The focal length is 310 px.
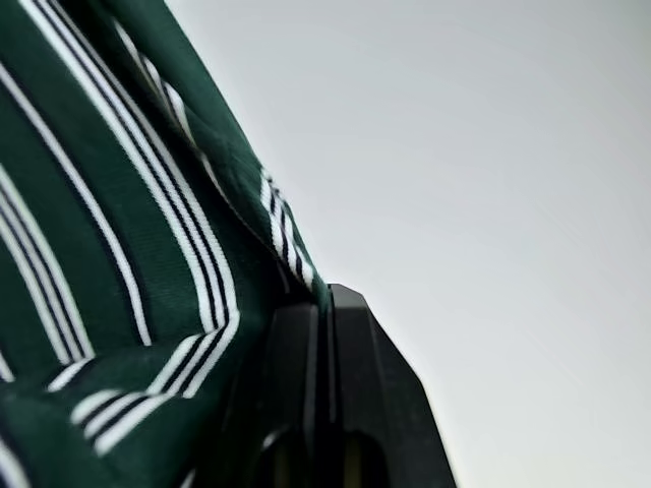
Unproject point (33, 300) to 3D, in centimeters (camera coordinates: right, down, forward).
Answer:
(-9.4, 1.1, 9.9)

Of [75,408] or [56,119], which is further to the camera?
[56,119]

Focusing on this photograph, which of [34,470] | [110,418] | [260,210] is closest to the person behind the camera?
[34,470]

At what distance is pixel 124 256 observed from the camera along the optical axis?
99 millimetres

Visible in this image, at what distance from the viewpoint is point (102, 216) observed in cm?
10.0

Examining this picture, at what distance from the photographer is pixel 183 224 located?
0.094 metres

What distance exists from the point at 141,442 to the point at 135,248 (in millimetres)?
66

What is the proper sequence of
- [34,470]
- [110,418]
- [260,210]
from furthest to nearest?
[260,210], [110,418], [34,470]

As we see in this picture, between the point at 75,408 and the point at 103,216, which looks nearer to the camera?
the point at 75,408

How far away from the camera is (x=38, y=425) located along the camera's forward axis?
0.042 meters

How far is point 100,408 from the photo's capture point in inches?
2.79

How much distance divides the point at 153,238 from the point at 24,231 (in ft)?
0.144

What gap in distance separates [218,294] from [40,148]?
7.8 cm

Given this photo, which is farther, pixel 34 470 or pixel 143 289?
pixel 143 289

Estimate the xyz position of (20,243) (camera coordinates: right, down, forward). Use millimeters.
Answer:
(-98, -7, 99)

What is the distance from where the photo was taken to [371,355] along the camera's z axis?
0.211 ft

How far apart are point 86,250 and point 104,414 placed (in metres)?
0.060

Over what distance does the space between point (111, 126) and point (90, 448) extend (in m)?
0.097

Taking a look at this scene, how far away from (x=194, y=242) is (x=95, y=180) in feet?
0.141

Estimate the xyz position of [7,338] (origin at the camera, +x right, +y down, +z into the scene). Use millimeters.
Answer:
(-100, 23, 96)

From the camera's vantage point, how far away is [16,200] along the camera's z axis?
0.324 ft

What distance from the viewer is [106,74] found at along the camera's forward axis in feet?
0.334

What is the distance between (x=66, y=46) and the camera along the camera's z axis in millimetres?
99
